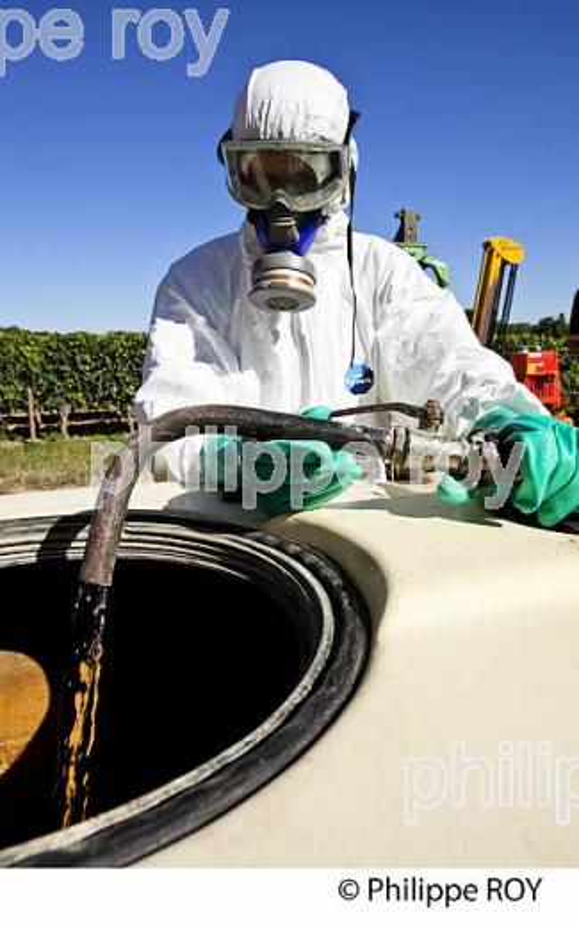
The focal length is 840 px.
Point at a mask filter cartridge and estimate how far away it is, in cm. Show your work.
Pixel: (282, 282)
Edge pixels: (252, 280), (314, 285)
Span in pixels = √((314 − 252)² + (285 − 280)²) = 62 px
Real span ≈ 9.2 cm
Distance from the camera = focal length × real span / span in pixels = 840 × 9.2 / 62 = 124.6 cm
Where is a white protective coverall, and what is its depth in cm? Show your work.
Pixel: (316, 335)
Edge pixels: (216, 239), (522, 414)
Span in pixels = √((522 − 216)² + (414 − 239)²) = 353 px
Real span ≈ 57.5 cm
Distance from the camera = focal length × real span / span in pixels = 840 × 57.5 / 353 = 136.8 cm
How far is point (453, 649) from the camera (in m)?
0.738
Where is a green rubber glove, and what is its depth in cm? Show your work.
Pixel: (309, 478)
Edge pixels: (202, 462), (362, 474)
Span in pixels = √((362 − 202)² + (474 − 462)²) = 160 px
Real span ≈ 19.4 cm
Distance from the camera = focal length × real span / span in pixels = 840 × 19.4 / 160 = 101.8 cm
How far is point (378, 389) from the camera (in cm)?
143.4
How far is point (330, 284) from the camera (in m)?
1.404
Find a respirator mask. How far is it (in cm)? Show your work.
Pixel: (285, 211)
Edge pixels: (284, 310), (287, 141)
Span in pixels = √((287 − 284)² + (310 − 141)²) = 169 px
Real span ≈ 25.7 cm
Distance from the camera = focal length × real span / span in pixels = 840 × 25.7 / 169 = 127.7 cm
